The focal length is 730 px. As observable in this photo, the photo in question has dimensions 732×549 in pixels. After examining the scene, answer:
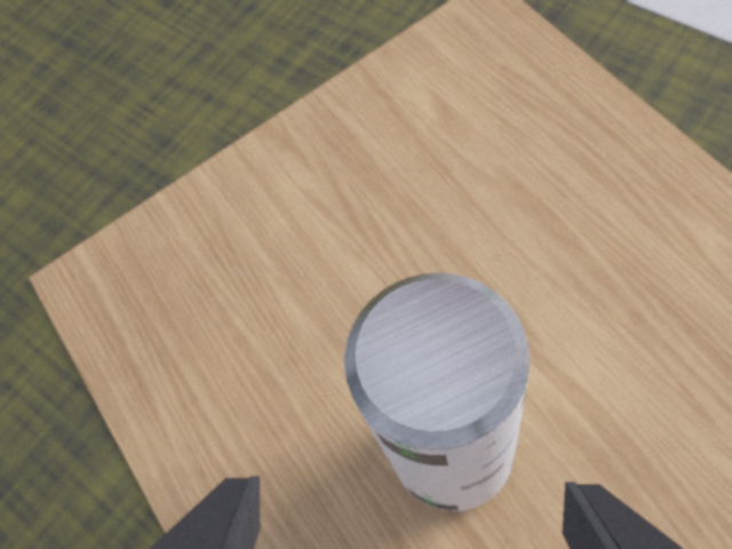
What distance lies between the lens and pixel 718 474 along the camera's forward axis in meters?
0.307

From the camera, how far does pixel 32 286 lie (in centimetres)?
39.8

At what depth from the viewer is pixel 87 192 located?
420 millimetres

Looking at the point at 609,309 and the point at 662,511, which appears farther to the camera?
the point at 609,309

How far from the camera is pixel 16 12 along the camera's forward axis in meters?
0.493

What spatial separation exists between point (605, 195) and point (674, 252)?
1.72 inches

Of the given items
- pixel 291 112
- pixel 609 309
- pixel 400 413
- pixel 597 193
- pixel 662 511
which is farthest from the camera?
pixel 291 112

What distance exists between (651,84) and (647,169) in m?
0.056

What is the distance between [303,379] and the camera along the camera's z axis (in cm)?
35.1

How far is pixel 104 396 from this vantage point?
1.190 feet

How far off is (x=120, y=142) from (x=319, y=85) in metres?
0.122

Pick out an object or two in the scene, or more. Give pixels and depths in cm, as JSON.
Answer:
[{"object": "can", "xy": [440, 384], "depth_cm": 20.3}]

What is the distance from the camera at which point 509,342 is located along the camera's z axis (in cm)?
20.5

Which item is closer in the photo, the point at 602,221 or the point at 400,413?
the point at 400,413

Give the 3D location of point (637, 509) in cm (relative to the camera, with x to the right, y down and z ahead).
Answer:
(11.3, 9.8, 30.6)

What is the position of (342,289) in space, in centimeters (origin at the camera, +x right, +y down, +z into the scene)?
(-1.2, 0.8, 36.8)

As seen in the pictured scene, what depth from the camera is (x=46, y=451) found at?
0.357m

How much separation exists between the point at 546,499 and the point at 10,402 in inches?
10.41
